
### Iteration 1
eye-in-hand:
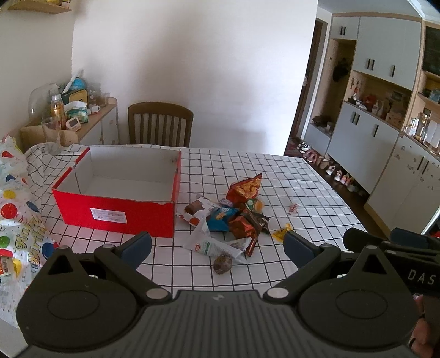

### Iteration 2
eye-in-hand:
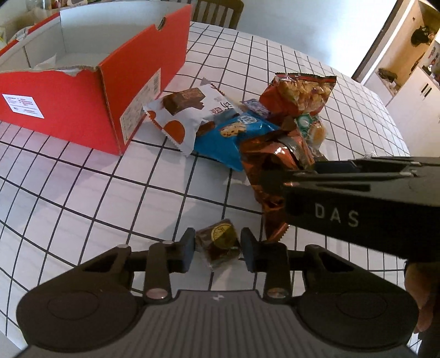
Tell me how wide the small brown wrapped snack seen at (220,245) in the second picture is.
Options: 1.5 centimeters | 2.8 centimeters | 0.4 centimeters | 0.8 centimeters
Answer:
2.8 centimeters
